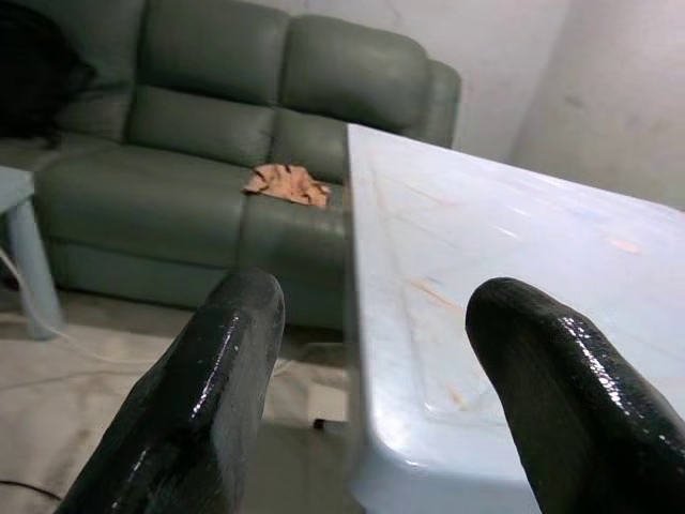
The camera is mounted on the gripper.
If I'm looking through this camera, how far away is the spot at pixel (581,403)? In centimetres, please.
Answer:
About 6 centimetres from the camera.
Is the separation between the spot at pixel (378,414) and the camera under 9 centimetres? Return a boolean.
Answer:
false
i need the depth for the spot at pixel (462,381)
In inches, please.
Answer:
About 10 inches from the camera.
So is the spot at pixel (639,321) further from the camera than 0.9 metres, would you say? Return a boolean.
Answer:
false
